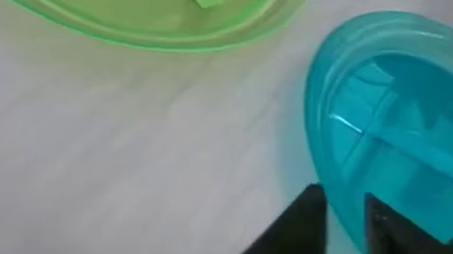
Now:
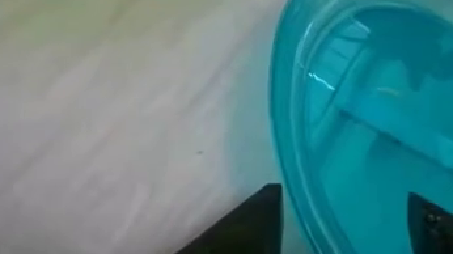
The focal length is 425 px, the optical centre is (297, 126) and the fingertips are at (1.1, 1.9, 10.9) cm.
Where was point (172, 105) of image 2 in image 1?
[234, 136]
